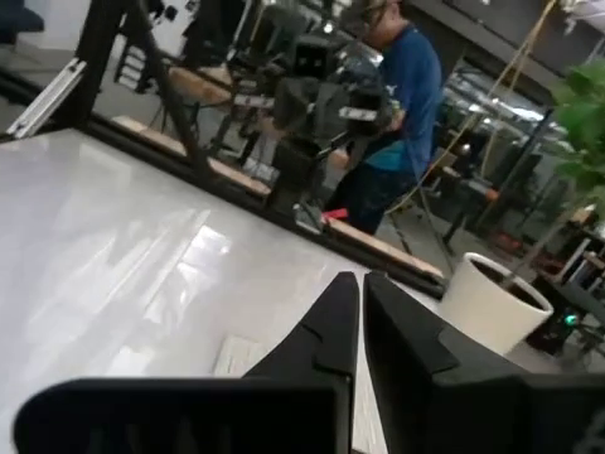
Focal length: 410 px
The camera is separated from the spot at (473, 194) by 424.8 cm.
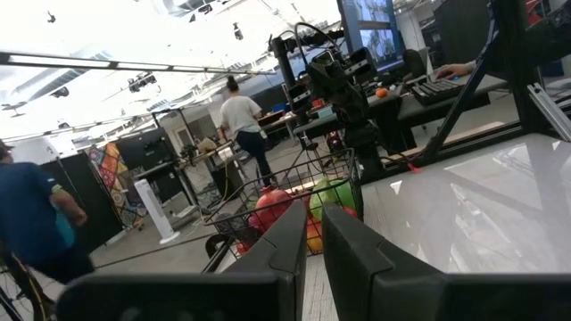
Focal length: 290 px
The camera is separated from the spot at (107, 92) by 441.7 cm.
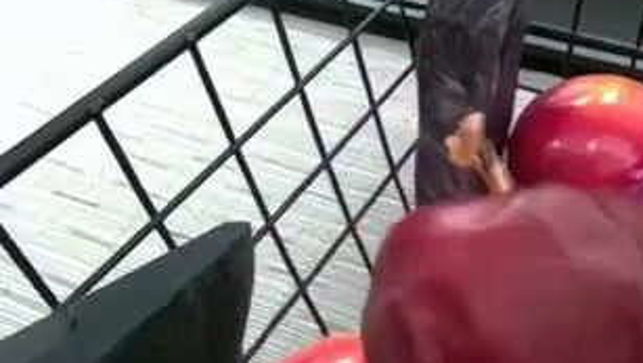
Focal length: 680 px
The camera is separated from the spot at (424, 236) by 12.2 cm.
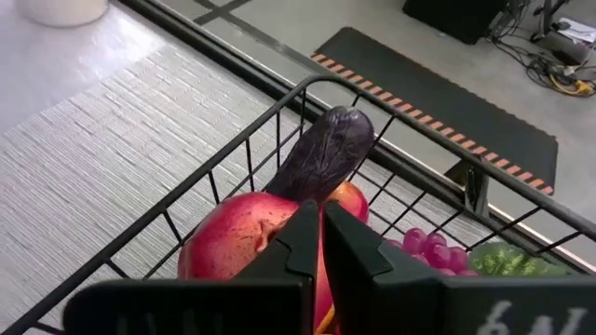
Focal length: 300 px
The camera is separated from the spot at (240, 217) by 12.9 cm.
